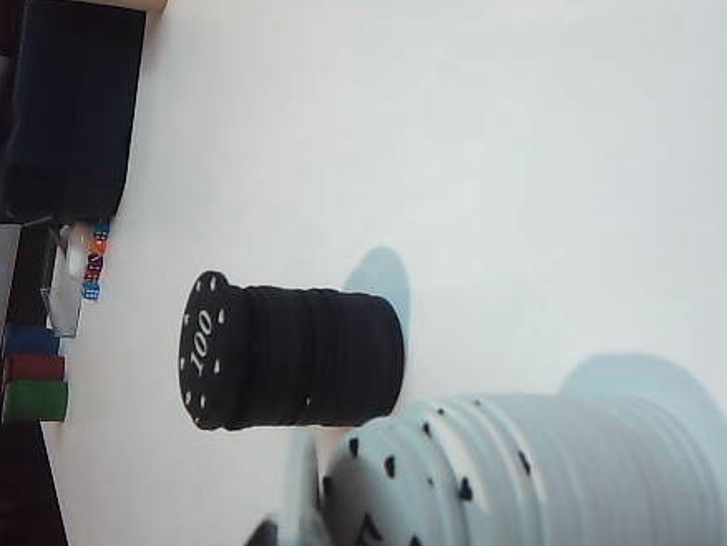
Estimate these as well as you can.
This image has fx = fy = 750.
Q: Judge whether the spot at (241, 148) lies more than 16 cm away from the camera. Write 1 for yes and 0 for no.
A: 1
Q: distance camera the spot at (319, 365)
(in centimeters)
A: Its depth is about 20.0 cm.
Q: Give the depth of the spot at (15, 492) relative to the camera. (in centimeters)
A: It's roughly 288.4 cm from the lens.
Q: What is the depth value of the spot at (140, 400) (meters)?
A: 0.470 m.
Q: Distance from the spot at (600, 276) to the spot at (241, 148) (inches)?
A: roughly 9.4 in
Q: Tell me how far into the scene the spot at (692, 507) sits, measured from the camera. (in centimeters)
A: That's 12.0 cm.
